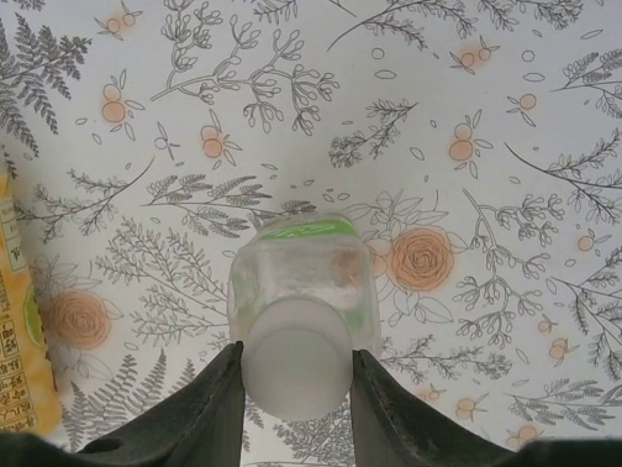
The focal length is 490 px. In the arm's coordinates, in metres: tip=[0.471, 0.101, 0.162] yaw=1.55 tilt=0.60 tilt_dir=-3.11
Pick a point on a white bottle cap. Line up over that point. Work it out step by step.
White bottle cap: pixel (298, 345)
Spot straight below the gripper: (299, 357)
Gap right in the picture ≈ 0.001 m
Gap up in the picture ≈ 0.008 m
Picture right, in the arm's axes = (cos(yaw), sin(yaw)) = (cos(1.55), sin(1.55)) = (0.021, 1.000)
Picture up, in the arm's axes = (-sin(yaw), cos(yaw)) = (-1.000, 0.021)
Move = gap right × picture right + gap up × picture up = 0.001 × (0.021, 1.000) + 0.008 × (-1.000, 0.021) = (-0.008, 0.001) m
Goal = tip + move = (0.471, 0.101) + (-0.008, 0.001) = (0.463, 0.102) m
Distance to move = √((-0.008)² + 0.001²) = 0.008 m
Lined up already (within 0.02 m)? 0.008 < 0.02, so yes
